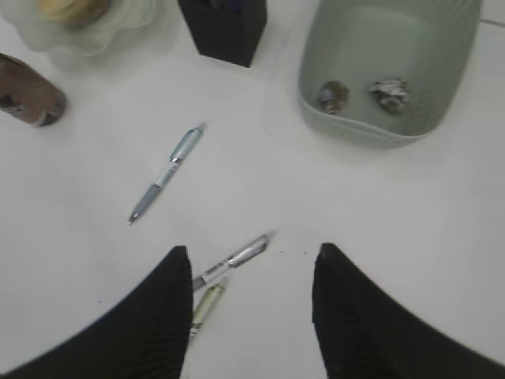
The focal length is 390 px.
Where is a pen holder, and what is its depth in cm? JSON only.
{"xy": [226, 28], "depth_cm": 41.8}
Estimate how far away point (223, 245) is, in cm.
45.2
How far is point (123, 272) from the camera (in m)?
0.455
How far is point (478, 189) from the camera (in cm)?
44.0
